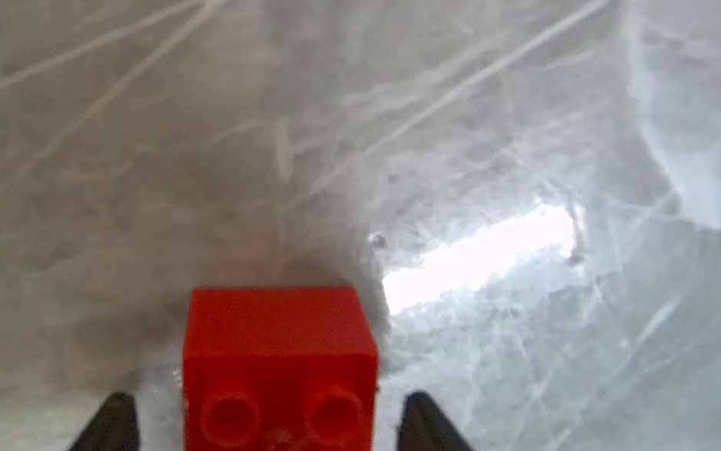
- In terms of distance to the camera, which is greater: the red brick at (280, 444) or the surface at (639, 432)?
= surface at (639, 432)
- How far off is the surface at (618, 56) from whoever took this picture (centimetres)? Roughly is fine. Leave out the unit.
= 10
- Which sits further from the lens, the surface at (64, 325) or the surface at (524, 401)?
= surface at (524, 401)
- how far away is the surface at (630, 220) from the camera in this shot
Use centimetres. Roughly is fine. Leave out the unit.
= 11
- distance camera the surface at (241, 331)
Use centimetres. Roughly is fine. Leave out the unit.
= 9
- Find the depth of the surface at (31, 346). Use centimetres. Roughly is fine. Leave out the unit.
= 10
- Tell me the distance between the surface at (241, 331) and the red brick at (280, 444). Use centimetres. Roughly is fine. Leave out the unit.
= 2
